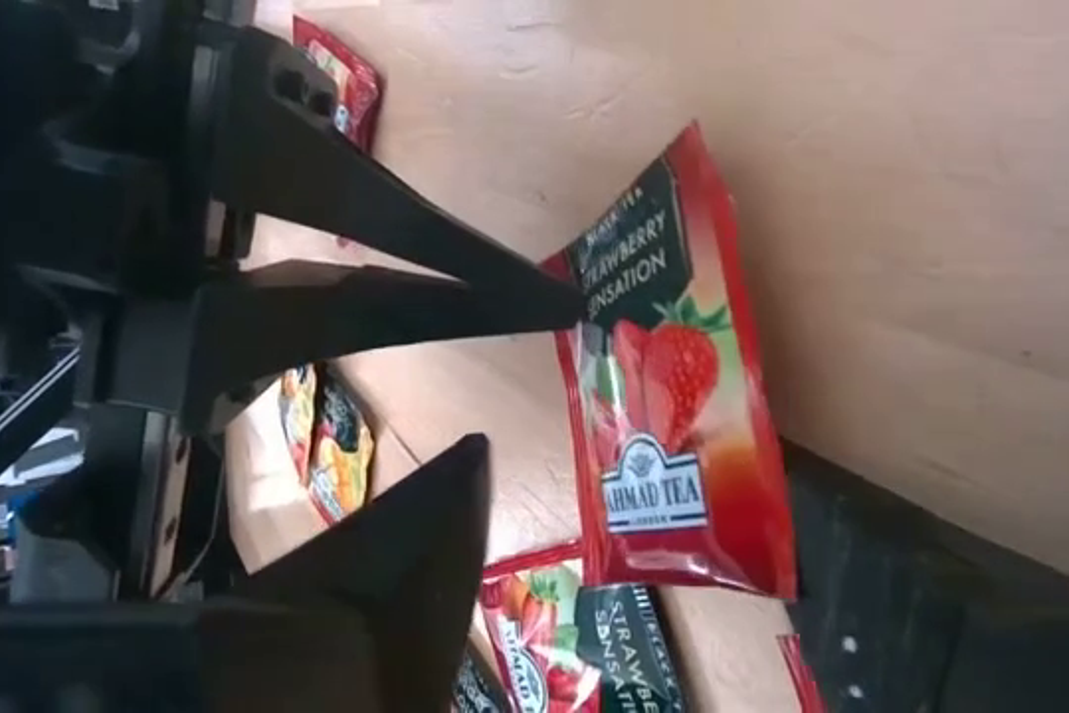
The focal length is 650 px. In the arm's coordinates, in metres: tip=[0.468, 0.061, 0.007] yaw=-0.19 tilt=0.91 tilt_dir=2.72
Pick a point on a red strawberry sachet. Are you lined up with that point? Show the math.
Red strawberry sachet: at (575, 634)
Going straight down, the gripper lands at: (684, 449)
Error right in the picture ≈ -0.031 m
Error up in the picture ≈ -0.054 m
Picture right, in the arm's axes = (cos(yaw), sin(yaw)) = (cos(-0.19), sin(-0.19)) = (0.982, -0.189)
Picture up, in the arm's axes = (-sin(yaw), cos(yaw)) = (0.189, 0.982)
Move = error right · picture right + error up · picture up = -0.031 · (0.982, -0.189) + (-0.054) · (0.189, 0.982) = (-0.041, -0.047) m
Target = tip + move = (0.468, 0.061) + (-0.041, -0.047) = (0.427, 0.014) m
Distance to move = √((-0.041)² + (-0.047)²) = 0.062 m
Lined up (within 0.02 m)? 0.062 ≥ 0.02, so no
